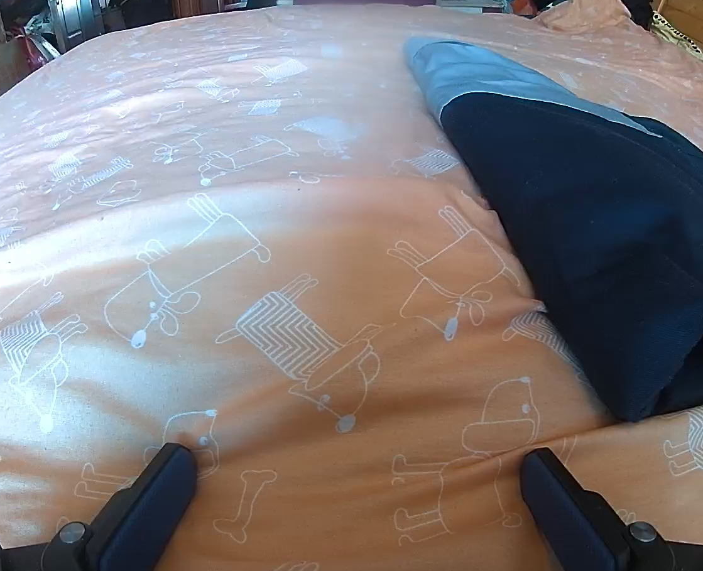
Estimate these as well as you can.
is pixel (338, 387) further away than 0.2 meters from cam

no

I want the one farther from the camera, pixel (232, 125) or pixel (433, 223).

Farther: pixel (232, 125)

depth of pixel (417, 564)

The camera is 0.085 meters from pixel (417, 564).

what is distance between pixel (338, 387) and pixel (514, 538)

Roughly 0.073 meters in a straight line.

